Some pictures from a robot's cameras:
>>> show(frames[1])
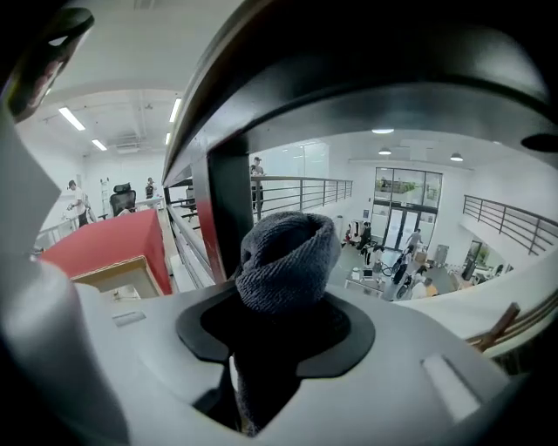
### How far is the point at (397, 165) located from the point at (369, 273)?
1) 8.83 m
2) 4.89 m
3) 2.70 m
2) 4.89 m

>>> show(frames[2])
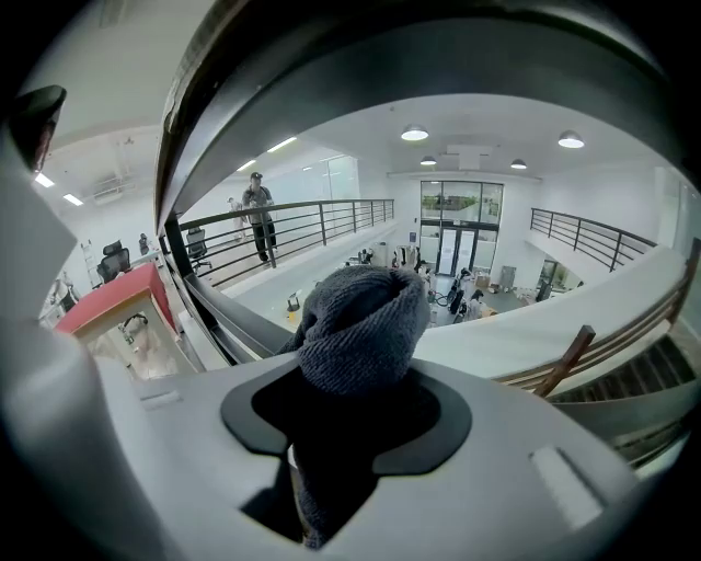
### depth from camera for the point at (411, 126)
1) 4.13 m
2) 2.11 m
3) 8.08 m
2) 2.11 m

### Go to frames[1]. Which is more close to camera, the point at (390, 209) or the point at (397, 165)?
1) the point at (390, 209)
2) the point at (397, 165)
2) the point at (397, 165)

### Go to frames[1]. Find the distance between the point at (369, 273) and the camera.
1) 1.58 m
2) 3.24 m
2) 3.24 m

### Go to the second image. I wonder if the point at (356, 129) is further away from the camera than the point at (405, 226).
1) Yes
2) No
2) No

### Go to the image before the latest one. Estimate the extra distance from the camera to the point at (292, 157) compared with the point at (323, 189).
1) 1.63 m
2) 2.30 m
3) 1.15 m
3) 1.15 m

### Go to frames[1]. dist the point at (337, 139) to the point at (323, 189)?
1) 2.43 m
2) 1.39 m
1) 2.43 m

